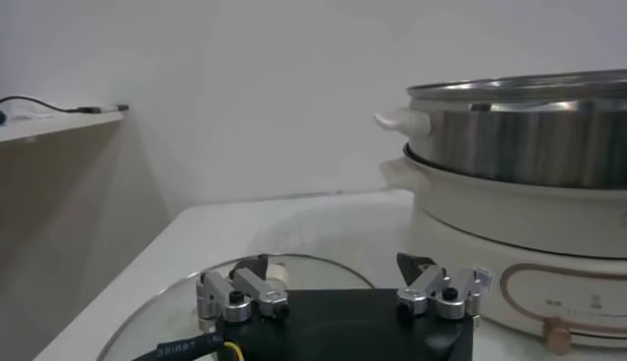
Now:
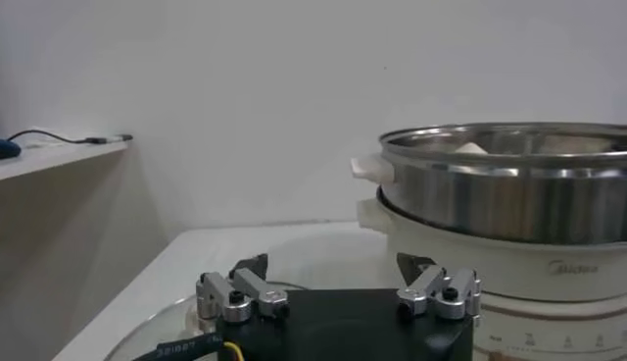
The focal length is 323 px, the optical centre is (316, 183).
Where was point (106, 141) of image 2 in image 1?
[100, 111]
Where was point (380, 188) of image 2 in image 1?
[407, 146]
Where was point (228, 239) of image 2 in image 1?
[236, 214]
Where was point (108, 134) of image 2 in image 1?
[102, 104]
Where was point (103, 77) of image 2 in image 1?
[93, 40]
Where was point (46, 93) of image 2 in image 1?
[31, 60]
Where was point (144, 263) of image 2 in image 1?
[147, 242]
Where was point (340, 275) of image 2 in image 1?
[360, 245]
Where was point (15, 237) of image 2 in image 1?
[9, 218]
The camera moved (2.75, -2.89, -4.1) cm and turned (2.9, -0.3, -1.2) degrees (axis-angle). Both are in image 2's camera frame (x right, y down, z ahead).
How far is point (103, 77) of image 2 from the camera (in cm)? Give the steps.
Same point in image 1: (93, 40)
Lens distortion: small
Without the rotation = (93, 40) rotated by (-2.9, 0.3, 1.2) degrees = (103, 55)
Shift in y = 55 - 77 = -22 px
Pixels from centre = 55 - 183 = -128 px
Depth = (focal length · move down - pixels from centre · move ahead) / shift = (323 · (-2.89) - (-128) · (-4.1)) / (-22) = (-933.47 - 524.8) / (-22) = -1458.27 / (-22) = 66.3 cm
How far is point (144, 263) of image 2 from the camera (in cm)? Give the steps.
Same point in image 1: (147, 242)
Lens distortion: small
Without the rotation = (147, 242) rotated by (-2.9, 0.3, 1.2) degrees = (146, 255)
Shift in y = 255 - 263 = -8 px, too small to triangulate
Depth ≈ 76.9 cm
